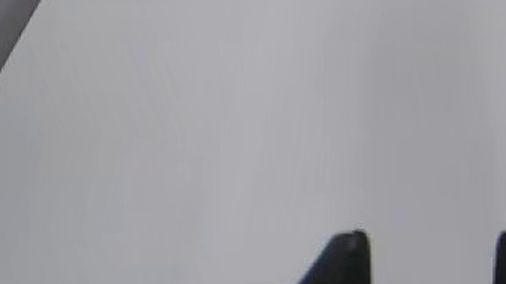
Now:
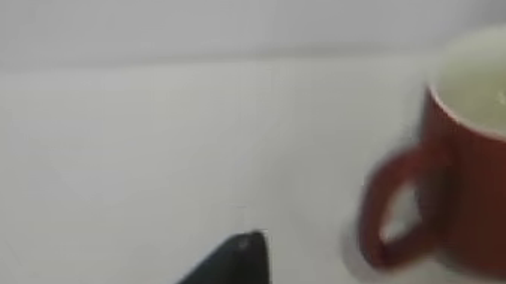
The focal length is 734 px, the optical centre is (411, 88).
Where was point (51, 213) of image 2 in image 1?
out of view
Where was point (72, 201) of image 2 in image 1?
out of view
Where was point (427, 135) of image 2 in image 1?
out of view
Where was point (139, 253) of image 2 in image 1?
out of view
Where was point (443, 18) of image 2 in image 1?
out of view
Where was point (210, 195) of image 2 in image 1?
out of view
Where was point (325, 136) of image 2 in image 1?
out of view
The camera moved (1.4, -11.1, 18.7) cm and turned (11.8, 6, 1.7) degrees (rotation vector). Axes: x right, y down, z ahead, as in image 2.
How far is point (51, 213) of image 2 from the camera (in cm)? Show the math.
Match in image 1: out of view, so can't triangulate
Depth by eye: about 36.2 cm
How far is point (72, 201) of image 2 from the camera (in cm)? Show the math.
Match in image 1: out of view, so can't triangulate
Depth by eye: about 36.8 cm
